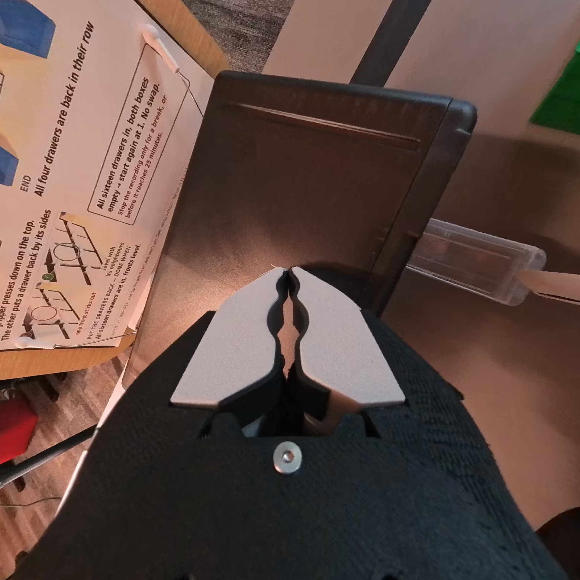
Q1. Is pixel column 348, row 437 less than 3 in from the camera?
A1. yes

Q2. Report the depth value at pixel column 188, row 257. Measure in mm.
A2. about 176 mm

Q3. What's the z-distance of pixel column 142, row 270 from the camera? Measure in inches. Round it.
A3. about 10 in

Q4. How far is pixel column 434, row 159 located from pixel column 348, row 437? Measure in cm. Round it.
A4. about 13 cm

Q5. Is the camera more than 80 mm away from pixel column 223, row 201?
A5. yes

